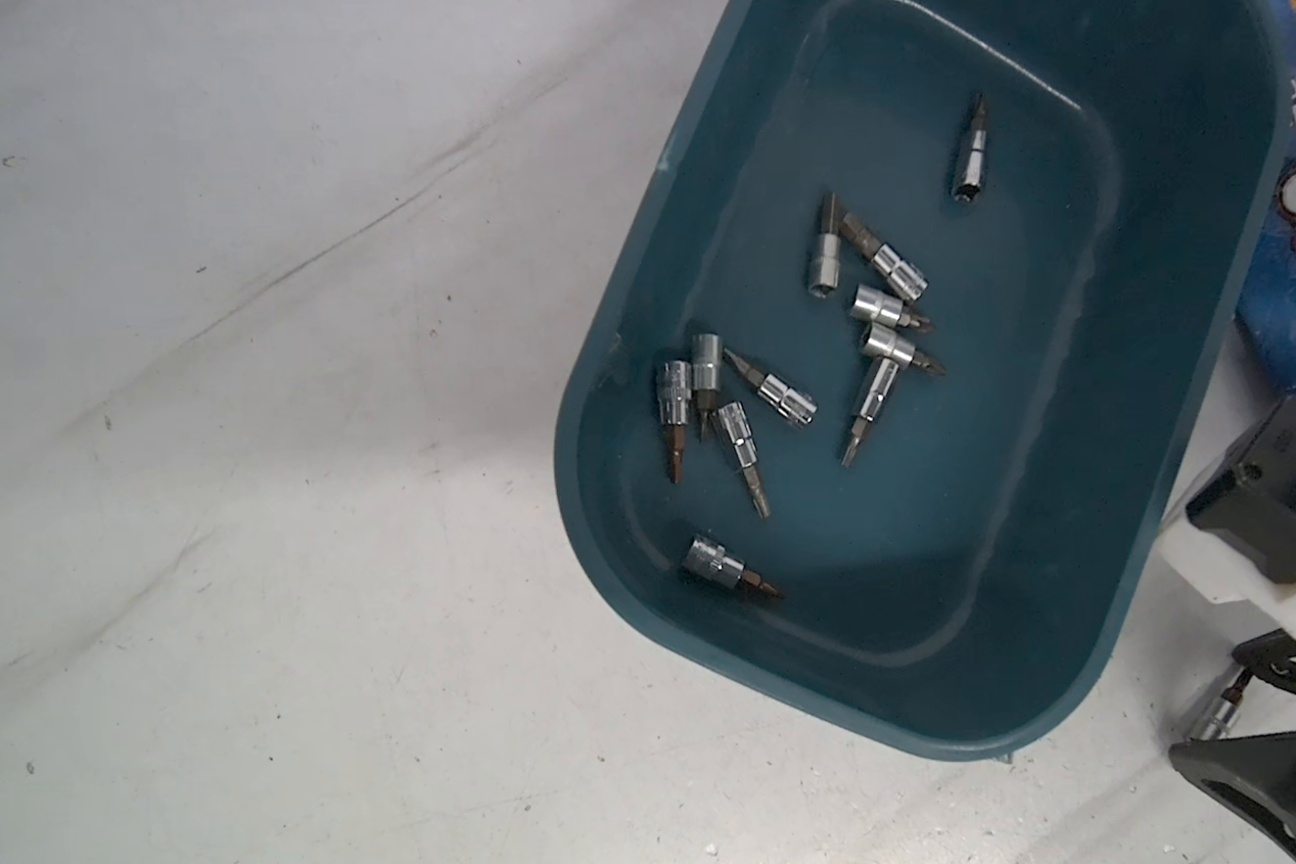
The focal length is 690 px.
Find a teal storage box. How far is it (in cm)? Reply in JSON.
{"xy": [956, 560], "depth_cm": 25.3}
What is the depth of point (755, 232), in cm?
24.2
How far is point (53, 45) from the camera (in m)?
0.207
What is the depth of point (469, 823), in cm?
22.6
